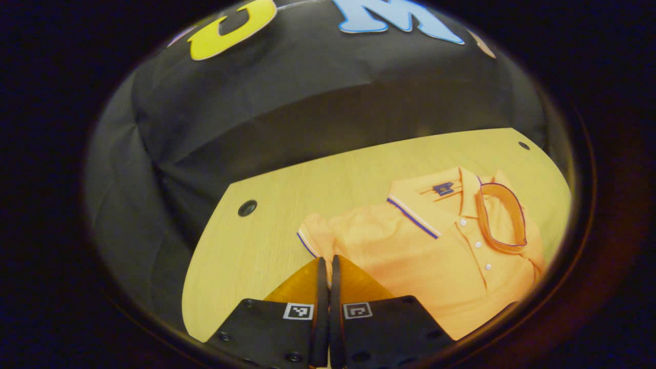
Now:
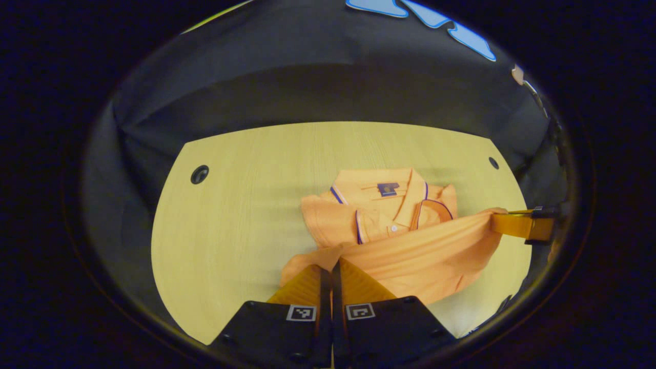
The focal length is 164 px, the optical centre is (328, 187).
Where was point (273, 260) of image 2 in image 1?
hidden
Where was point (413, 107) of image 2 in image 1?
[437, 114]
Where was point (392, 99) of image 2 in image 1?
[416, 110]
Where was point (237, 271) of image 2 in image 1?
hidden
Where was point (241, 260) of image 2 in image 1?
hidden
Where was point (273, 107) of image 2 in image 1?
[313, 137]
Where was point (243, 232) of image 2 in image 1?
[289, 258]
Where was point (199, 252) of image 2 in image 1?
[232, 282]
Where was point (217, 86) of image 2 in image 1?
[257, 120]
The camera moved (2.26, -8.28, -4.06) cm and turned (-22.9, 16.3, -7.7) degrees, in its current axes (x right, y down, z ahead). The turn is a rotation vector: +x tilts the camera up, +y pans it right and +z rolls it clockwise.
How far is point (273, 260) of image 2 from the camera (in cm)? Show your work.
In image 1: hidden, so can't triangulate
Depth by eye ~ 26.2 cm
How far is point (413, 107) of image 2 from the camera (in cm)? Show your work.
In image 1: (437, 114)
Lens distortion: too large to triangulate
Depth by eye ~ 34.7 cm
